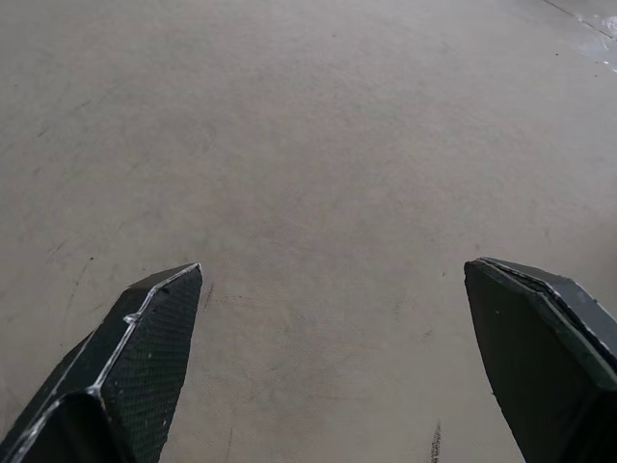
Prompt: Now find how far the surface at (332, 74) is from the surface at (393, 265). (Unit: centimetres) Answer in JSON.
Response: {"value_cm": 11.2}

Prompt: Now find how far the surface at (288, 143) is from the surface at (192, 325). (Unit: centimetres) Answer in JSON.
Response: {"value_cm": 10.7}

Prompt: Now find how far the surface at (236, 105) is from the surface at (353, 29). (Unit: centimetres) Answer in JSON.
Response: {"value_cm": 9.3}

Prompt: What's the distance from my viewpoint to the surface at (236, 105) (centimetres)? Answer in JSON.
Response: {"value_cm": 18.5}

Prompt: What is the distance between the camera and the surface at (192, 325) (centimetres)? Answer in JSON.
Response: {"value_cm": 9.4}

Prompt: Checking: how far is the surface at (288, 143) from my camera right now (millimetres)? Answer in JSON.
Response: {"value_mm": 177}

